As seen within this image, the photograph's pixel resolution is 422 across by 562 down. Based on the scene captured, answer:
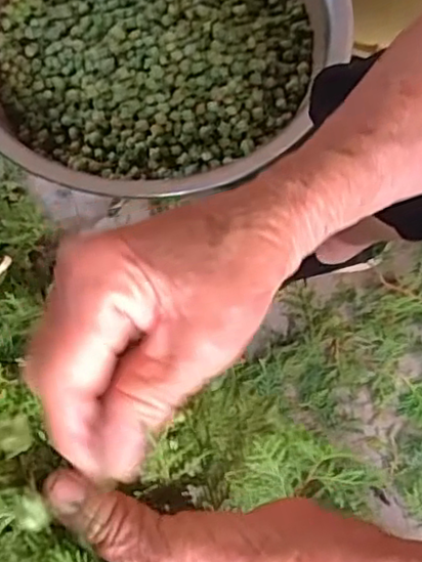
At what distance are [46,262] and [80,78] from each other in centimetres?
22.5

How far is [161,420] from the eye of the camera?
0.757ft

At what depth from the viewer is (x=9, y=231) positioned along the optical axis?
2.586ft

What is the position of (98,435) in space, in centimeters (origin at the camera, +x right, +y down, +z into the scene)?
(-3.8, 5.3, 22.5)

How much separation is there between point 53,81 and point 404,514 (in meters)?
0.639

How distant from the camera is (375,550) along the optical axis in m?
0.245

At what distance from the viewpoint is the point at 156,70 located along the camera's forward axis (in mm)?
763

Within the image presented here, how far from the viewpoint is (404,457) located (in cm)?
73.4

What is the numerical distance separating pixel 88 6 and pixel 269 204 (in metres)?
0.667

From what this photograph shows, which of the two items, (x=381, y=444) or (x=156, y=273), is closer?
(x=156, y=273)

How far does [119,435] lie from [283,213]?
0.099 metres

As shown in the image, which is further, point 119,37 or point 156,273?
point 119,37

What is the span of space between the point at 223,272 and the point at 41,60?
68.6 centimetres

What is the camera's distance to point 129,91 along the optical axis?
773 mm

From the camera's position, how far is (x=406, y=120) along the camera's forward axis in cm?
28.0

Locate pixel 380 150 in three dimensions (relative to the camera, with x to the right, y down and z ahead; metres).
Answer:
(0.068, -0.052, 0.275)

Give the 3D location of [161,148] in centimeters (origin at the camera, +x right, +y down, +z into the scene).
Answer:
(-5.8, -15.2, 77.1)

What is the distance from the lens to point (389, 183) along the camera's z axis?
281 millimetres

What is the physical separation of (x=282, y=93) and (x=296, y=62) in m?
0.043

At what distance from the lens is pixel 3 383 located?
67.1 cm
